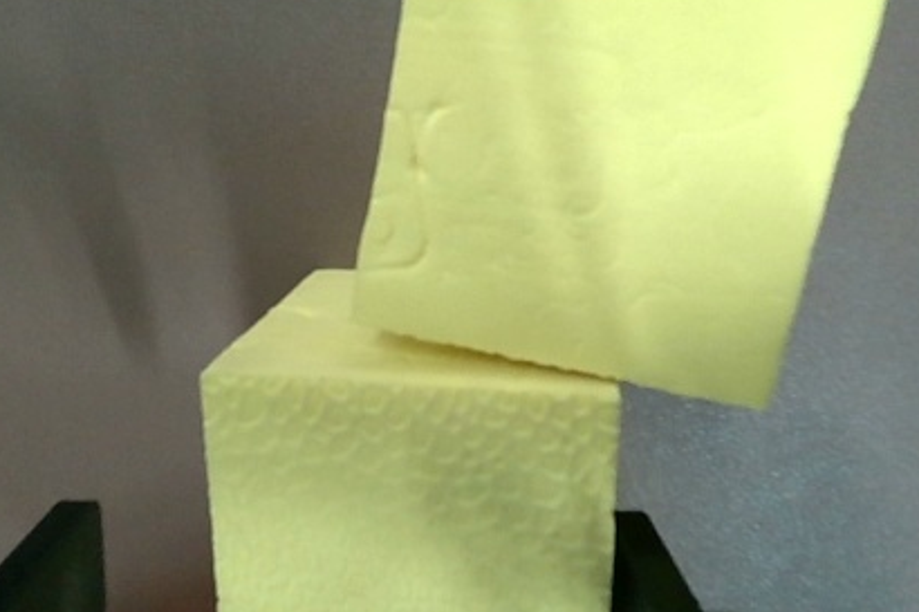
| the yellow block at 413,552 distance from fingertips | 0.042 m |
